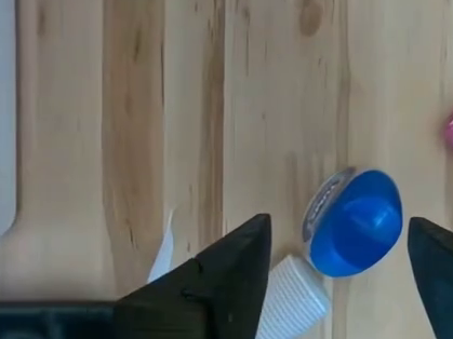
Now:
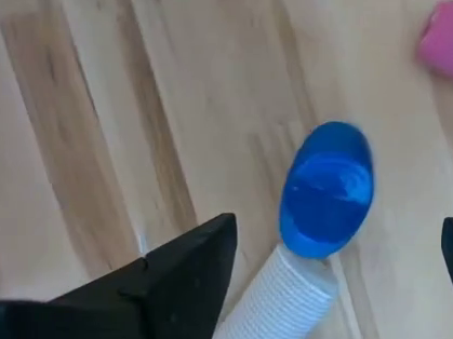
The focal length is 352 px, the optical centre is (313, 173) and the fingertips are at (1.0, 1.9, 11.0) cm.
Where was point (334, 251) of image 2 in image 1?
[347, 275]
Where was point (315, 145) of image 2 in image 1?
[362, 187]
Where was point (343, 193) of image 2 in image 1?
[375, 231]
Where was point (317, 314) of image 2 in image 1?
[310, 323]
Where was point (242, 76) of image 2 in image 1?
[298, 104]
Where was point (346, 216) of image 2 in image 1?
[372, 250]
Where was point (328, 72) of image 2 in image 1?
[368, 123]
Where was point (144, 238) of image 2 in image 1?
[170, 217]
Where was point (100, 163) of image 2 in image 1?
[152, 141]
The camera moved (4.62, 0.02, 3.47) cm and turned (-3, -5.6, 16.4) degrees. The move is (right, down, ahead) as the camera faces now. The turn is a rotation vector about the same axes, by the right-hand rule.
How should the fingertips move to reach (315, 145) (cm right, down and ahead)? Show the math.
Match in image 1: (362, 187)
Lens distortion: small
Without the rotation = (362, 187) rotated by (3, 5.6, -16.4) degrees = (397, 149)
Parallax in x = 397 - 315 = 82 px
Pixels from centre = 397 - 313 = 84 px
Depth = (focal length · move right - pixels from centre · move ahead) / parallax = (352 · 4.62 - 84 · 3.47) / 82 = (1626.24 - 291.48) / 82 = 1334.76 / 82 = 16.3 cm
Right of the camera = (x - centre x) · depth / focal length = (315 - 313) · 16.3 / 352 = 0.1 cm
Down from the camera = (y - centre y) · depth / focal length = (145 - 173) · 16.3 / 352 = -1.3 cm
Offset = (right, down, depth) - fingertips = (0.1, -1.3, 16.3) - (1.0, 1.9, 11.0) = (-0.9, -3.2, 5.3) cm
Would closing now pinch that exact spot? no
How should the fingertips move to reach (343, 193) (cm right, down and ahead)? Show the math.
Match in image 1: (375, 231)
Lens distortion: small
Without the rotation = (375, 231) rotated by (3, 5.6, -16.4) degrees = (422, 189)
Parallax in x = 422 - 343 = 79 px
Pixels from centre = 422 - 313 = 109 px
Depth = (focal length · move right - pixels from centre · move ahead) / parallax = (352 · 4.62 - 109 · 3.47) / 79 = (1626.24 - 378.23) / 79 = 1248.01 / 79 = 15.8 cm
Right of the camera = (x - centre x) · depth / focal length = (343 - 313) · 15.8 / 352 = 1.3 cm
Down from the camera = (y - centre y) · depth / focal length = (193 - 173) · 15.8 / 352 = 0.9 cm
Offset = (right, down, depth) - fingertips = (1.3, 0.9, 15.8) - (1.0, 1.9, 11.0) = (0.3, -1.0, 4.8) cm
Would closing now pinch that exact spot? no
